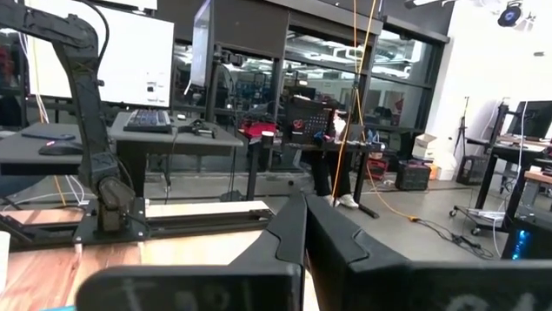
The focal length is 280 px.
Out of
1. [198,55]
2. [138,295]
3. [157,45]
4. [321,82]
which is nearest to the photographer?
[138,295]

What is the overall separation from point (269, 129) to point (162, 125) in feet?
5.559

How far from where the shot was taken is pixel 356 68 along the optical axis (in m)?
4.186

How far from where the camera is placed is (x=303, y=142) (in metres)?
2.524

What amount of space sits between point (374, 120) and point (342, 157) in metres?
2.348

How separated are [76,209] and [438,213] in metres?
3.950

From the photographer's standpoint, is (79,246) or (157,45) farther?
(157,45)

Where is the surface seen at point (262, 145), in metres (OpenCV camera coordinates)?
(-0.124, -0.088, 2.576)

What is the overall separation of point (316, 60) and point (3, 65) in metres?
3.543

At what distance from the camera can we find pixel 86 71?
1.597 ft

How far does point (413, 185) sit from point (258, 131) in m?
3.034

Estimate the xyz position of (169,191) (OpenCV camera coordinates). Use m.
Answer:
(-1.155, 0.385, 3.058)

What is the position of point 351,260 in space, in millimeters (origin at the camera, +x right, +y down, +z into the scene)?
(16, 22, 58)

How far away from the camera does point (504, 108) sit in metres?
2.876

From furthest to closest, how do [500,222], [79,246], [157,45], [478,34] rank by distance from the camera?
[478,34] → [500,222] → [157,45] → [79,246]

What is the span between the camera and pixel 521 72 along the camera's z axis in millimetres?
4738

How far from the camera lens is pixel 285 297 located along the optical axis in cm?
3.5

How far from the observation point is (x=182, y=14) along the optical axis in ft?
10.425

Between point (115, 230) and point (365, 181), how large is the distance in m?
4.343

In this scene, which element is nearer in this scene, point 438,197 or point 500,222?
point 500,222

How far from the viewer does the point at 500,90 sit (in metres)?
4.970

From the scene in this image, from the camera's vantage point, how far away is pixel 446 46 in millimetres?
4922

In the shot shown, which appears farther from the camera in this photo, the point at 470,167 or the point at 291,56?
the point at 470,167
